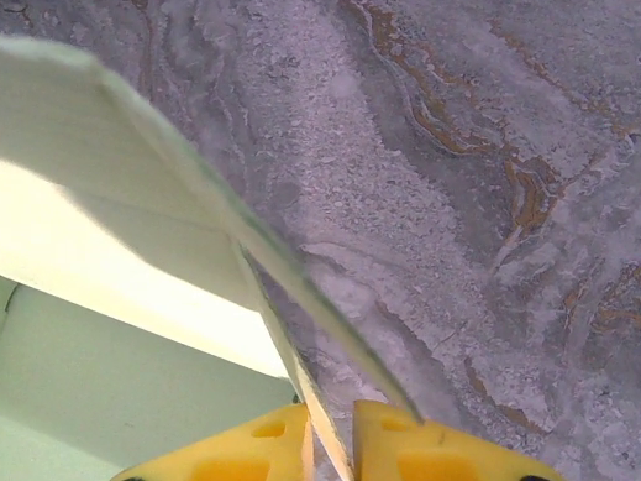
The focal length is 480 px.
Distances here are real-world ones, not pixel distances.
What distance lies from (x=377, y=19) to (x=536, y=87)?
76 millimetres

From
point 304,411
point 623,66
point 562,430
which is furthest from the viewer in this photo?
point 623,66

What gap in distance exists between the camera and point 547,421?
0.588 ft

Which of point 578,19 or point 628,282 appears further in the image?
point 578,19

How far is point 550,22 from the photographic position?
0.675 feet

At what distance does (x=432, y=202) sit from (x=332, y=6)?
0.339 ft

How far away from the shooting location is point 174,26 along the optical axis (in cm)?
23.4

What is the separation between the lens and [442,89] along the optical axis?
8.19 inches

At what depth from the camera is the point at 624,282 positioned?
0.602 ft

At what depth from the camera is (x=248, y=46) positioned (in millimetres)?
226

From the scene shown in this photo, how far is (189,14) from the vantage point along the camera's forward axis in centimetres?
23.4

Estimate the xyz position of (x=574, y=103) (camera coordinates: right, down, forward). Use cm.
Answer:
(10.6, -5.7, 19.8)

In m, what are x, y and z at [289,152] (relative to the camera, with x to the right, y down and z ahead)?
(-0.014, -0.039, 0.214)

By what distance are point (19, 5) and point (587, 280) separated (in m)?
0.300

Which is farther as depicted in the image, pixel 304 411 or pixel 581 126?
pixel 581 126

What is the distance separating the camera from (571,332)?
0.183 m

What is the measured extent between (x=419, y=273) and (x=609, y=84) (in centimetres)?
11.2

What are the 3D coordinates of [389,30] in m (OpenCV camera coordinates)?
(0.031, -0.095, 0.217)

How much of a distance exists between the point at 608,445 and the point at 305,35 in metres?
0.210

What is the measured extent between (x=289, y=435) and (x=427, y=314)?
126mm

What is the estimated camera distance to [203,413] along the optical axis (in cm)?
19.7

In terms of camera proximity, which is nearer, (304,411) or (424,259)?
(304,411)

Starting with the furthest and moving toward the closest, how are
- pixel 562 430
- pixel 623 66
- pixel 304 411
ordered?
pixel 623 66 > pixel 562 430 > pixel 304 411
